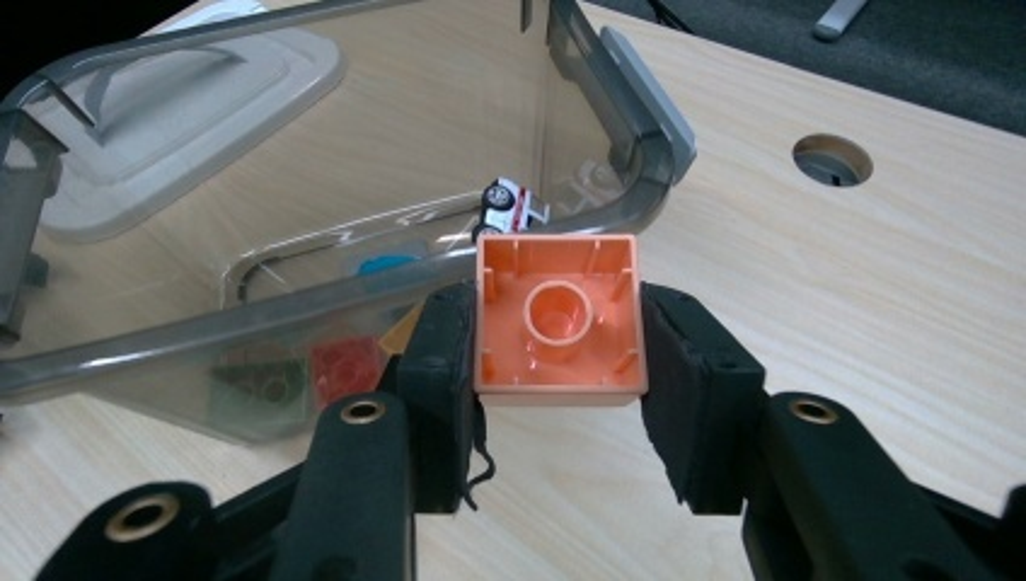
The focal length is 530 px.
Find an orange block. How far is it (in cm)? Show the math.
Location: (550, 344)
Opposite edges: (560, 236), (560, 403)
Size in the image = 403 − 236 = 167 px
True size ≈ 3.1 cm
Distance from the camera = focal length × true size / size in the image = 530 × 3.1 / 167 = 9.8 cm
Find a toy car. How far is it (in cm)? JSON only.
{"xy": [514, 209], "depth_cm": 28.0}
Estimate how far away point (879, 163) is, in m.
0.346
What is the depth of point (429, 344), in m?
0.078
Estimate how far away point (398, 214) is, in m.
0.334
